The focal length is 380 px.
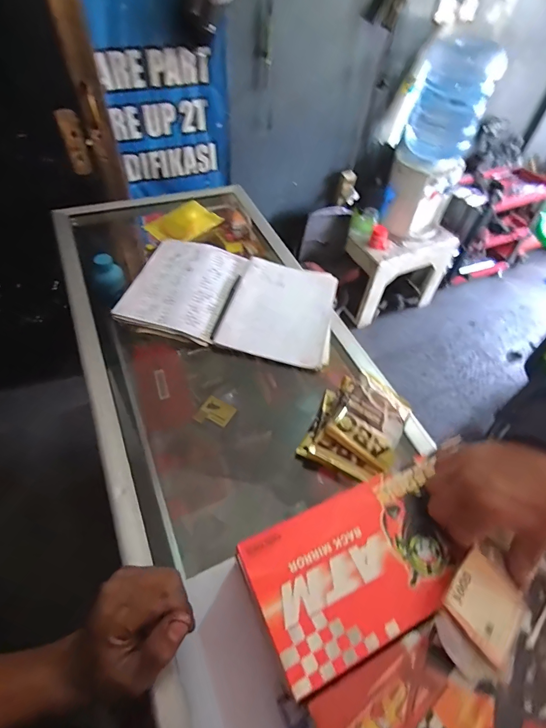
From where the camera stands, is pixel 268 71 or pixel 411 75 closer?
pixel 268 71

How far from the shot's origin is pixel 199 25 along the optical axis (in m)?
1.023

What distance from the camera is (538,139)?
2.025 metres

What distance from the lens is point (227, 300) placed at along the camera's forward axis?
615 millimetres

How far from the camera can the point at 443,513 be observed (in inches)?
13.12

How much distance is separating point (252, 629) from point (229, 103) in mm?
1444

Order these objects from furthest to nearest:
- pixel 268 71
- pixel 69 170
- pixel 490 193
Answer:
pixel 490 193
pixel 268 71
pixel 69 170

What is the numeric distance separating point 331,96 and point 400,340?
3.687ft

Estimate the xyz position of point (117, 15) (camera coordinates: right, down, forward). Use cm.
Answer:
(-40.6, -91.4, 99.0)

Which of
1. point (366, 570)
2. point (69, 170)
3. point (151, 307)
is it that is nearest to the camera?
point (366, 570)

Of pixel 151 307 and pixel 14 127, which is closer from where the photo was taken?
pixel 151 307

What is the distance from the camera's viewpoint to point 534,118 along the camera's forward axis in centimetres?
194.5

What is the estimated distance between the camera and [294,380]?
650 mm

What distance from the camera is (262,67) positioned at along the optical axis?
1.224 metres

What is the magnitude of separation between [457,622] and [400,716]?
2.99 inches

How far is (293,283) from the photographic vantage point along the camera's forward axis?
658mm

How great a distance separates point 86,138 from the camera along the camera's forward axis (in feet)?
3.388

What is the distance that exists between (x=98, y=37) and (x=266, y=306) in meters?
0.988

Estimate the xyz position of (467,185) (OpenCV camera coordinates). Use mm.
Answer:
(935, -862, 1834)

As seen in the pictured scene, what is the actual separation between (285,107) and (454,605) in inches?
60.11

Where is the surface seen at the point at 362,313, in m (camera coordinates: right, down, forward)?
(0.451, -0.257, 1.919)

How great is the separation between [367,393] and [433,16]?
1.610 m

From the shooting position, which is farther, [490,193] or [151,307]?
[490,193]
